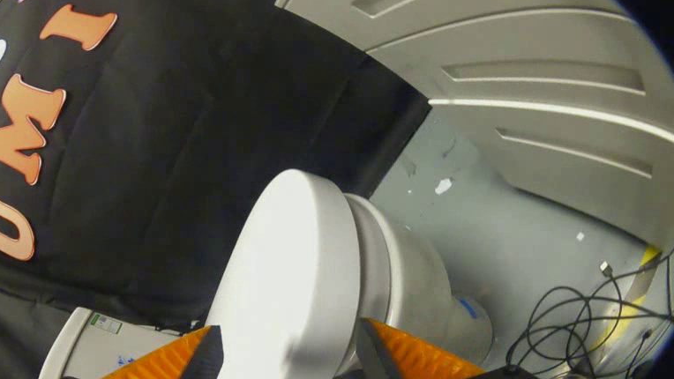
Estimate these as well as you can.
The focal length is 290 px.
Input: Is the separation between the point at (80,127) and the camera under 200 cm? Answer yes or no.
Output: yes
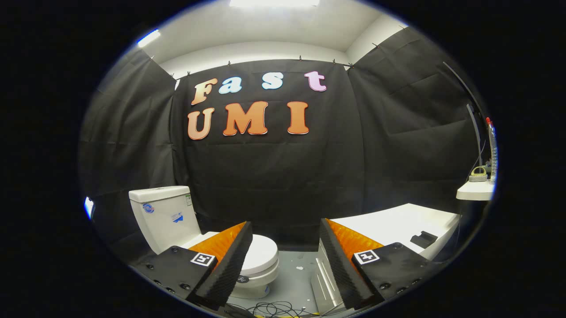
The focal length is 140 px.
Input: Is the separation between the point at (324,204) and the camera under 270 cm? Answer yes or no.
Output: yes
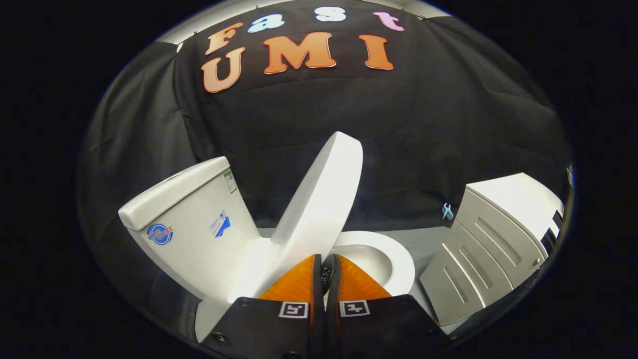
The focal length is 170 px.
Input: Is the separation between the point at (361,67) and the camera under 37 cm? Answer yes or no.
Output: no
